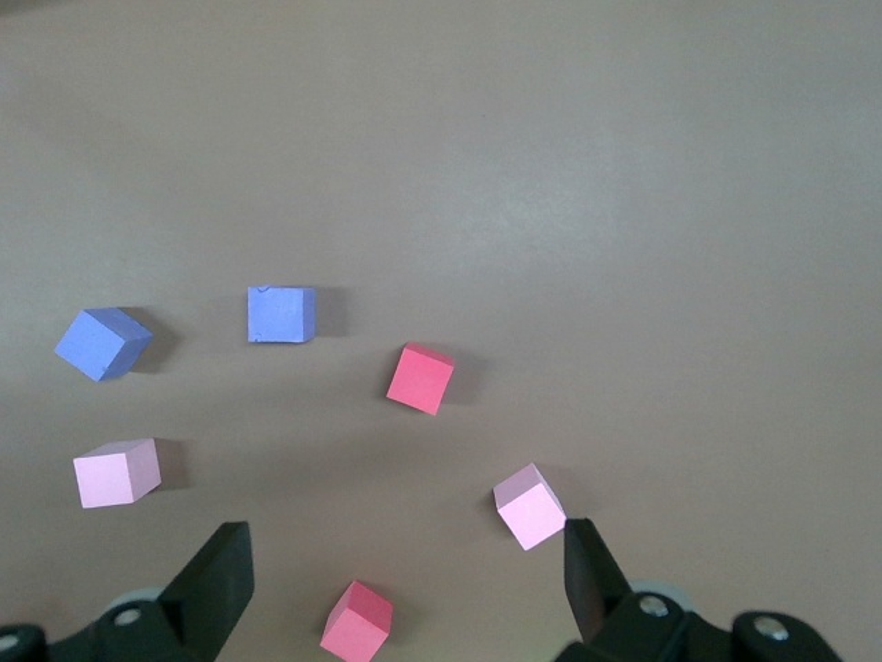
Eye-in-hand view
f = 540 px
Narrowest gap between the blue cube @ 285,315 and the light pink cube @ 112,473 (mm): 191 millimeters
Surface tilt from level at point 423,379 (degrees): 1°
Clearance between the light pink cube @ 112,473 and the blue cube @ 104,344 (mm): 78 millimeters
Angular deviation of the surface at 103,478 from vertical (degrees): 90°
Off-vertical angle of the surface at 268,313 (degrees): 89°
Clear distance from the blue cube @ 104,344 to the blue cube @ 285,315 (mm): 129 millimeters
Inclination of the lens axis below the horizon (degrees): 84°
